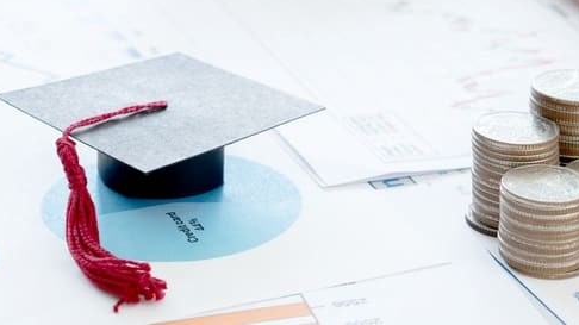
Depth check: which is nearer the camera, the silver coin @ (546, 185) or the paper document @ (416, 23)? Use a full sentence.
Between the silver coin @ (546, 185) and the paper document @ (416, 23), the one that comes first in depth is the silver coin.

